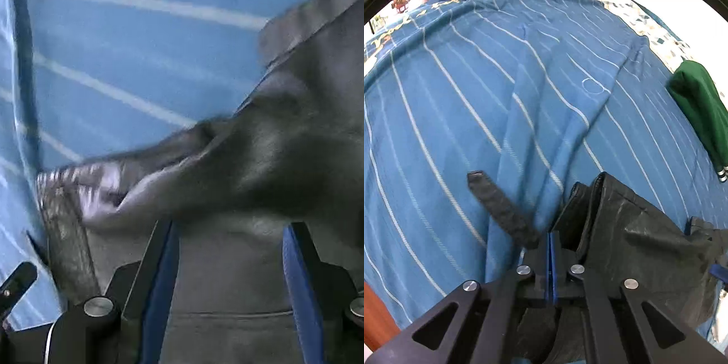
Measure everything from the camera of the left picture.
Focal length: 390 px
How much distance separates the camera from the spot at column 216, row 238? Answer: It's 23.9 centimeters away.
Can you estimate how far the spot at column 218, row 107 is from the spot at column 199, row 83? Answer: ~2.1 centimeters
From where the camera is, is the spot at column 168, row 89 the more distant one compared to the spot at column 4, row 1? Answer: No.
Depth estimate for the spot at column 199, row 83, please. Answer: Somewhere near 24.1 centimeters.
